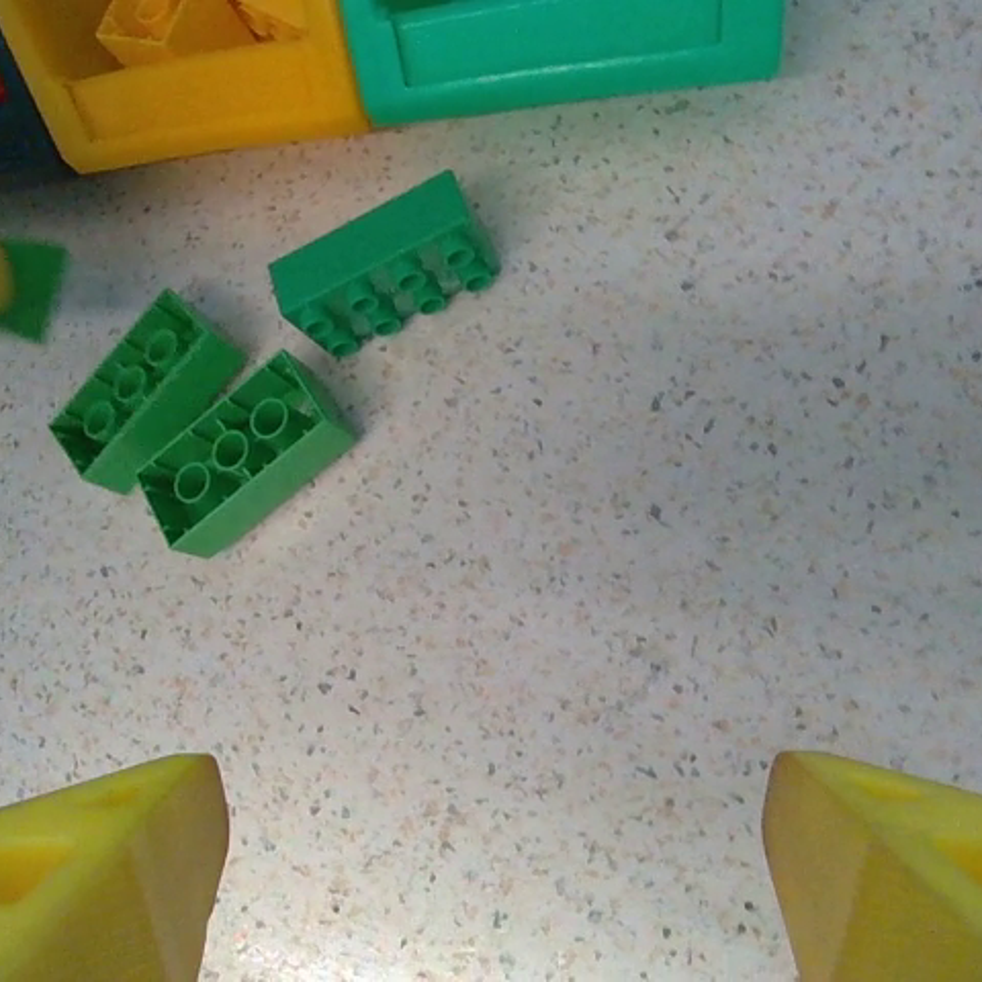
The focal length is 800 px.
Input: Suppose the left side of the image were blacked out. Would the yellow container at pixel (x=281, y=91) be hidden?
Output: Yes
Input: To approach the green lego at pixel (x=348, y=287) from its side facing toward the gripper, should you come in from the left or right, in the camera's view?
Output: Right
